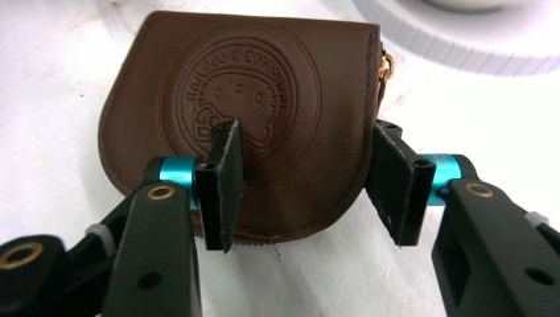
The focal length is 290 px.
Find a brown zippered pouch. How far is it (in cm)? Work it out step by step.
Position in the image: (279, 73)
Opposite edges: (101, 118), (371, 138)
Apparent size = √((371 - 101)² + (138 - 118)²) = 271 px
Real size ≈ 10.1 cm
Depth = focal length · real size / apparent size = 290 · 10.1 / 271 = 10.8 cm
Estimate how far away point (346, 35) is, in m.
0.100
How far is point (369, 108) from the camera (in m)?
0.097
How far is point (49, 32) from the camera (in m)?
0.180
